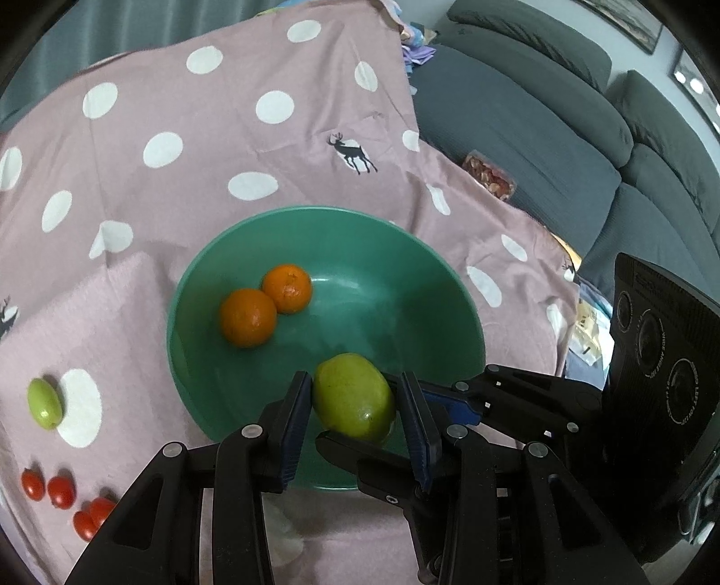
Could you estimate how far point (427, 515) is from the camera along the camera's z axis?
0.216ft

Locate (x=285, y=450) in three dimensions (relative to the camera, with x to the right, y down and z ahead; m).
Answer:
(-0.021, 0.043, 0.073)

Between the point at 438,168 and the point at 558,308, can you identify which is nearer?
the point at 558,308

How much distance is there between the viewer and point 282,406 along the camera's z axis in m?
0.09

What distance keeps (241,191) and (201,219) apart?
0.228 ft

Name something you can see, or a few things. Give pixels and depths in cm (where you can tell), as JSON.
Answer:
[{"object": "green bowl", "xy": [383, 293], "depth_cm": 26.2}, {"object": "small green fruit", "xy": [44, 402]}, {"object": "grey sofa", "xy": [517, 134], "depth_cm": 47.8}, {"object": "green mango", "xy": [360, 405], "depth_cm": 10.4}, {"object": "bench", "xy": [202, 134], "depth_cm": 33.0}]

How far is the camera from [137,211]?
250mm

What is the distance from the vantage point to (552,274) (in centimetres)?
46.2

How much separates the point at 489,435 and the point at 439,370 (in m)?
0.10

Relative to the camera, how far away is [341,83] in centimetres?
38.1

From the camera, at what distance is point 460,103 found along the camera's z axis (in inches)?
19.37

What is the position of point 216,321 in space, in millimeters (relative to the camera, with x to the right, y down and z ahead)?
(-107, 11, 191)

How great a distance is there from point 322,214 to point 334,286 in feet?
0.23

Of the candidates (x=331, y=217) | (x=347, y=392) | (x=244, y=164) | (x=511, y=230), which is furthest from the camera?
(x=511, y=230)

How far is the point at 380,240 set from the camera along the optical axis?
23.6 cm

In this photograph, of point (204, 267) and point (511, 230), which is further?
point (511, 230)

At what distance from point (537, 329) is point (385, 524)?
336 millimetres

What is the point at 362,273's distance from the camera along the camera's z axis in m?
0.26
